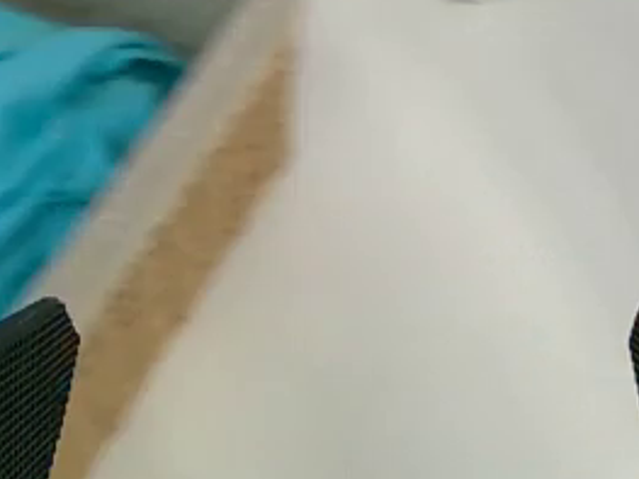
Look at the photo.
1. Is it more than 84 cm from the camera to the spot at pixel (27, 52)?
Nope
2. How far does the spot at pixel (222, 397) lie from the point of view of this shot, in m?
I'd say 0.519 m.
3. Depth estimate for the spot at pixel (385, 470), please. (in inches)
19.8 in or so.
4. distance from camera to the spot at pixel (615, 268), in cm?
57.6 cm or so.
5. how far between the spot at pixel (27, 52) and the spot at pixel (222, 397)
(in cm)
About 20.6 cm, straight-line.
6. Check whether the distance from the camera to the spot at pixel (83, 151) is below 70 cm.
Yep
